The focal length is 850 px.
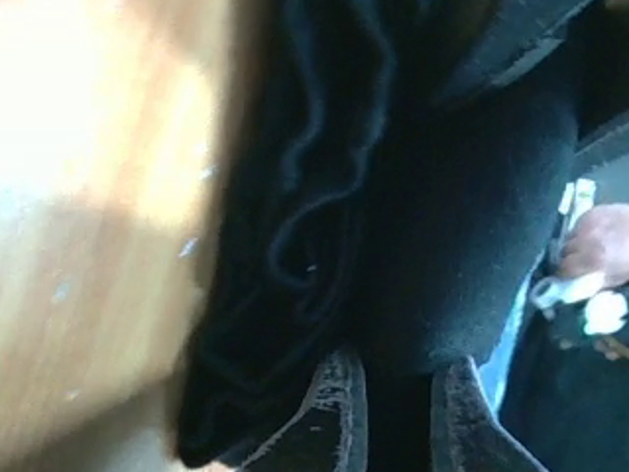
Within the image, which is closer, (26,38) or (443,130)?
(26,38)

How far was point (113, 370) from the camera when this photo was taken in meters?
0.116

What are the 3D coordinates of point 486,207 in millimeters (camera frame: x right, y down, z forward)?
(26, -4, 127)

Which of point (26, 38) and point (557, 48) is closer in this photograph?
point (26, 38)

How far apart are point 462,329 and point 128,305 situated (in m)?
0.048

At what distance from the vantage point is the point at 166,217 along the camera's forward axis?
0.121 meters

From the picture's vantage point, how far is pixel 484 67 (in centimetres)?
12.4

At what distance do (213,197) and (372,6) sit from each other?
0.125ft

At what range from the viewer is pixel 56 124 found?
9.2 centimetres

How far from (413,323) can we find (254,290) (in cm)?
2.6

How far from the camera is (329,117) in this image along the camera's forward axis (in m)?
0.134

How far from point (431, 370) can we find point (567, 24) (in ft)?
0.186

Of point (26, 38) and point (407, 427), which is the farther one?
point (407, 427)

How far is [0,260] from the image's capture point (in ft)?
0.290

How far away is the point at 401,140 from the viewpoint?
0.444ft

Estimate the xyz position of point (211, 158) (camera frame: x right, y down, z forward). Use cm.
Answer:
(-1.5, -1.2, 13.1)

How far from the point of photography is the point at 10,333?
0.306ft

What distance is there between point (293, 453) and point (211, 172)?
0.055 meters

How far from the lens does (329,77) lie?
13.4cm

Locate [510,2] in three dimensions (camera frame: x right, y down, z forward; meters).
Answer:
(0.026, -0.031, 0.112)

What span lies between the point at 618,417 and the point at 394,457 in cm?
85.3
